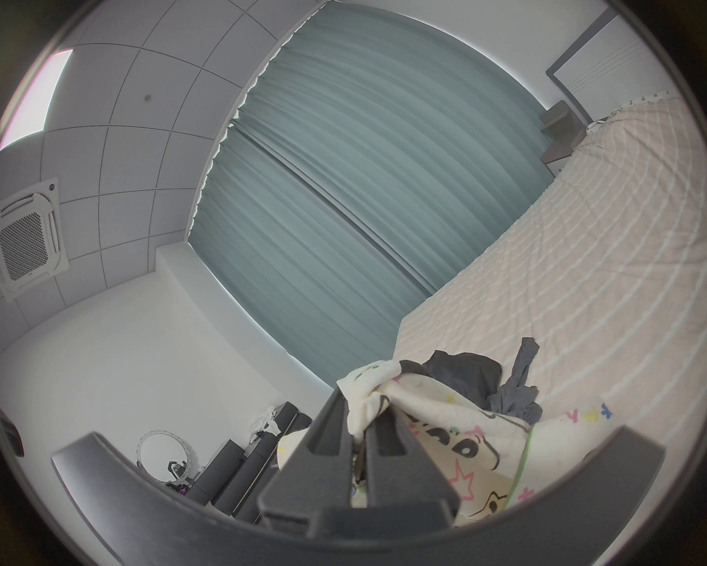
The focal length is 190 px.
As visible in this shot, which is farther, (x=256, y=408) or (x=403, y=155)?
(x=256, y=408)

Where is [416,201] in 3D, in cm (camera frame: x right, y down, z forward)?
(44.7, -57.2, 123.2)

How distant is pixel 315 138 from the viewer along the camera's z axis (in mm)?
1259

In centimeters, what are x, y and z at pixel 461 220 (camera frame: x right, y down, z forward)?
(75.8, -43.6, 118.5)

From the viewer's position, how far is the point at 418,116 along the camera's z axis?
1018 millimetres

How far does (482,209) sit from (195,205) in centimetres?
297.7

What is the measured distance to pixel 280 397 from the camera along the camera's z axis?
1.727m

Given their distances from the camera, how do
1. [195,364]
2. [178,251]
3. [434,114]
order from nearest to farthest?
[434,114] < [195,364] < [178,251]

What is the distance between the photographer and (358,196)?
52.37 inches

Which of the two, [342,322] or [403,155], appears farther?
[342,322]

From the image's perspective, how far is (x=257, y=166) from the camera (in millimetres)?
1463

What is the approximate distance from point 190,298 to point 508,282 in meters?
2.630

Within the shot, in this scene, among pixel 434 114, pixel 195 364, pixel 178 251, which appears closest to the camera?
pixel 434 114

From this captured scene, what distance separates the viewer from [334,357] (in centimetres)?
193.4

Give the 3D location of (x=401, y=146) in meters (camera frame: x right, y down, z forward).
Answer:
(0.342, -0.946, 1.130)

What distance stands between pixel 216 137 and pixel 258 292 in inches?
69.36

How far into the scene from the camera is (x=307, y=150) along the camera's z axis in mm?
1309

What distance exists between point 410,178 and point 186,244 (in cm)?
279.6

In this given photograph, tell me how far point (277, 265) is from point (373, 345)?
118.9 cm

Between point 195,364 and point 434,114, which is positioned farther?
point 195,364

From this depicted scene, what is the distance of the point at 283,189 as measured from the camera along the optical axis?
147.2 centimetres

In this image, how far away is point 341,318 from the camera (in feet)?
5.719

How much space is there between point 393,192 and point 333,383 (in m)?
2.046
